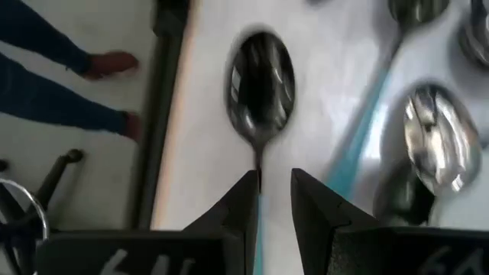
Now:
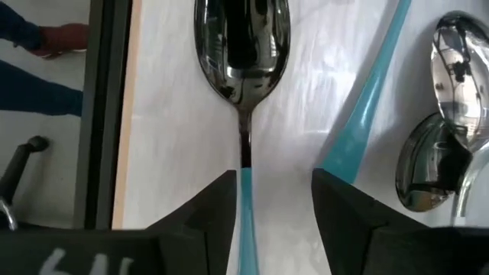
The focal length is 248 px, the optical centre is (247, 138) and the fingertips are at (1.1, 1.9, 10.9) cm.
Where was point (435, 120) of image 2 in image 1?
[409, 163]
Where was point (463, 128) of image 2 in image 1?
[431, 173]
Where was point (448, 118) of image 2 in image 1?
[417, 161]
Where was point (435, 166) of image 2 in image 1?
[407, 198]
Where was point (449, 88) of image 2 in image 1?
[420, 139]
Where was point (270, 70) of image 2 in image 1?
[279, 118]
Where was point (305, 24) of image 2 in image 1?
[309, 82]
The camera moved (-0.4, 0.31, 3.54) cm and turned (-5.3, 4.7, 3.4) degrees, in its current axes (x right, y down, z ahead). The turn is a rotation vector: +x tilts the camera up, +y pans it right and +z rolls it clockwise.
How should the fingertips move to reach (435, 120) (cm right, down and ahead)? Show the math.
In image 1: (409, 163)
Lens distortion: small
Without the rotation = (409, 163) rotated by (5.3, -4.7, -3.4) degrees = (381, 131)
Disparity in x = 381 - 435 = -54 px
Pixels from centre = 381 - 247 = 134 px
Depth = (focal length × move right - pixels from centre × move ahead) / disparity = (248 × (-0.4) - 134 × 3.54) / (-54) = (-99.2 - 474.36) / (-54) = -573.56 / (-54) = 10.6 cm
Right of the camera = (x - centre x) × depth / focal length = (435 - 247) × 10.6 / 248 = 8.0 cm
Down from the camera = (y - centre y) × depth / focal length = (120 - 138) × 10.6 / 248 = -0.8 cm
Offset = (right, down, depth) - fingertips = (8.0, -0.8, 10.6) - (1.1, 1.9, 10.9) = (6.9, -2.7, -0.3) cm
Is that point where the fingertips would close? no
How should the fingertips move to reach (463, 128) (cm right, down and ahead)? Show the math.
In image 1: (431, 173)
Lens distortion: small
Without the rotation = (431, 173) rotated by (5.3, -4.7, -3.4) degrees = (401, 139)
Disparity in x = 401 - 463 = -62 px
Pixels from centre = 401 - 247 = 154 px
Depth = (focal length × move right - pixels from centre × move ahead) / disparity = (248 × (-0.4) - 154 × 3.54) / (-62) = (-99.2 - 545.16) / (-62) = -644.36 / (-62) = 10.4 cm
Right of the camera = (x - centre x) × depth / focal length = (463 - 247) × 10.4 / 248 = 9.1 cm
Down from the camera = (y - centre y) × depth / focal length = (128 - 138) × 10.4 / 248 = -0.4 cm
Offset = (right, down, depth) - fingertips = (9.1, -0.4, 10.4) - (1.1, 1.9, 10.9) = (8.0, -2.3, -0.5) cm
Is that point where the fingertips would close? no
